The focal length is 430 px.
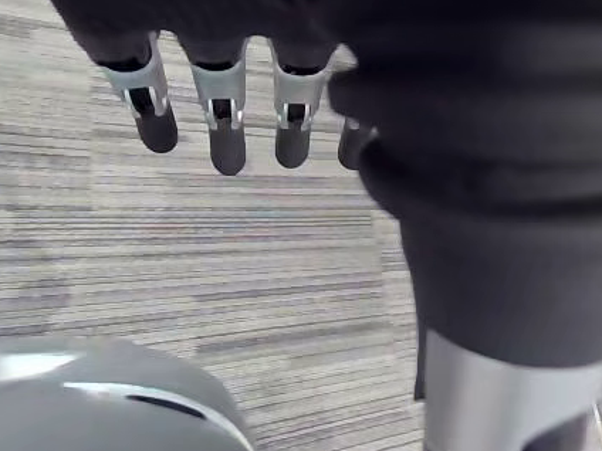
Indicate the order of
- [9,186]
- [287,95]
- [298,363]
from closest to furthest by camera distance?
1. [287,95]
2. [9,186]
3. [298,363]

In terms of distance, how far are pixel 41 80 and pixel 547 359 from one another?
1.956 feet

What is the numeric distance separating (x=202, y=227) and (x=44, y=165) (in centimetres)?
19.9

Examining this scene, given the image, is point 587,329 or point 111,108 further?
point 111,108

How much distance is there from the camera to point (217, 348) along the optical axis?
0.55 m

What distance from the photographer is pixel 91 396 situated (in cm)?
16.9

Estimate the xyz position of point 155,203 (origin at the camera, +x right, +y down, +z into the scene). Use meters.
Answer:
(-0.188, -0.028, 0.543)

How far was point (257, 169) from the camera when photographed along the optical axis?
625mm

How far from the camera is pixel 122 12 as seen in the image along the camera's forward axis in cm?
8.2

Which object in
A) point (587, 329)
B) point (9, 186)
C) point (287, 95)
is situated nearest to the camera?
point (587, 329)

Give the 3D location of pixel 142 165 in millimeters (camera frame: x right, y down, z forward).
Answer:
(-206, -78, 545)

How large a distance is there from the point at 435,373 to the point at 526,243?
0.04m

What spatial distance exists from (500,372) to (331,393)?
0.58m

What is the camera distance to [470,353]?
0.07 m

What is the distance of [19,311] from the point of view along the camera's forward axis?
451mm

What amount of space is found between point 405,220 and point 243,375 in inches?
20.98

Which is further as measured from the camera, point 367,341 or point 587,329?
point 367,341

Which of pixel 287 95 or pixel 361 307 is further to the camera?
pixel 361 307

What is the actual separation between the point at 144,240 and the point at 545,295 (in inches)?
20.45

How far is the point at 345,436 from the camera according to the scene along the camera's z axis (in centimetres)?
61.0

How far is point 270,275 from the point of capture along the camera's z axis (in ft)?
1.97

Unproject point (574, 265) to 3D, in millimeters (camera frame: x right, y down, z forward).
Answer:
(35, 5, 58)

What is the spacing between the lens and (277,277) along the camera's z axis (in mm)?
606
